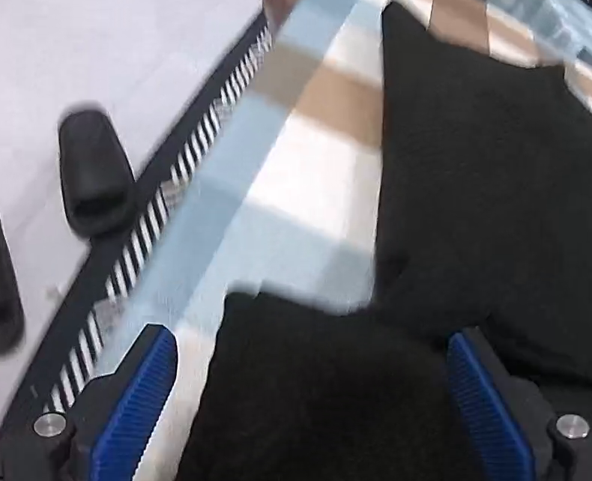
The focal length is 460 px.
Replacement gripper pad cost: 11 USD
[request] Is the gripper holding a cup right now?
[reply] No, there's no cup in the gripper.
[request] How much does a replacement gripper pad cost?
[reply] A replacement gripper pad costs 11 USD.
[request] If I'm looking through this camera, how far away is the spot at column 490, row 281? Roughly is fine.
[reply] 0.20 metres
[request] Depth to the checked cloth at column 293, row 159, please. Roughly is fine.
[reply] 0.25 metres
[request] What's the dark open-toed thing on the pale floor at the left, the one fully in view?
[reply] It's a black slide sandal.
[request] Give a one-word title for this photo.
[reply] Laundry
